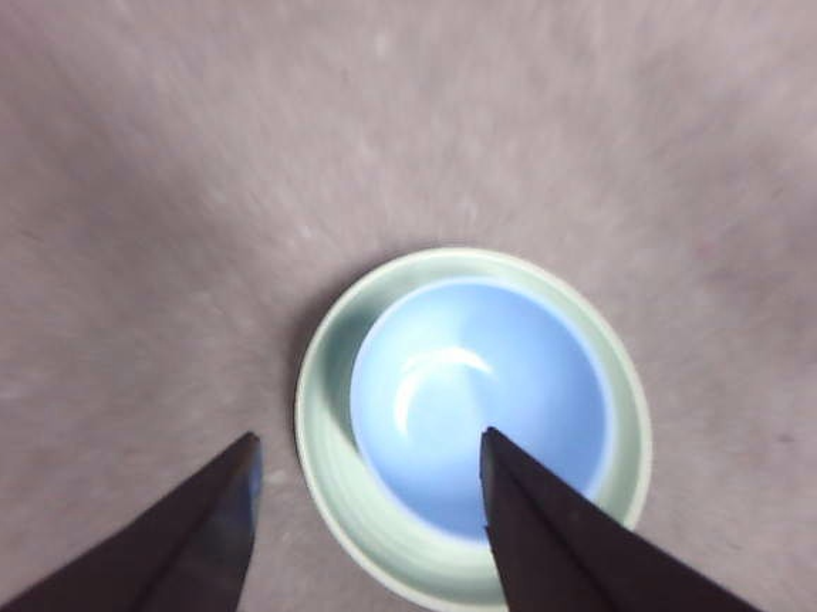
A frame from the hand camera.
gripper lateral delta to the green plate at (445, 574):
37 mm to the right
the blue bowl at (468, 357) lateral offset:
57 mm to the right
EE-frame vertical error the green plate at (445, 574):
186 mm down
